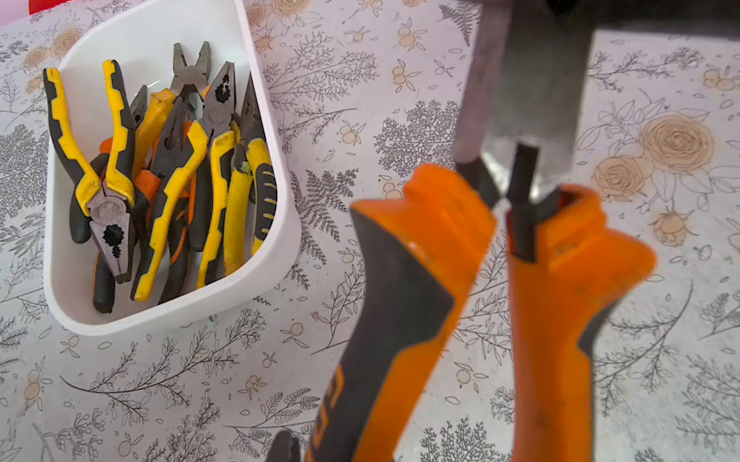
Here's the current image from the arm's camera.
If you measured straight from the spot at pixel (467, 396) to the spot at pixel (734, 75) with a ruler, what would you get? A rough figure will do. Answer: 24cm
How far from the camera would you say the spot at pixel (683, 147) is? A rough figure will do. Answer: 25cm
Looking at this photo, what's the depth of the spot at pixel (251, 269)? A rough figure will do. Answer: 22cm
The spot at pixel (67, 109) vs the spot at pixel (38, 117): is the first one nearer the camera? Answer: yes
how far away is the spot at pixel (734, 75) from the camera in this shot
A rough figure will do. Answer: 26cm
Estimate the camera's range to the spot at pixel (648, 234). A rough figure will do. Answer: 24cm
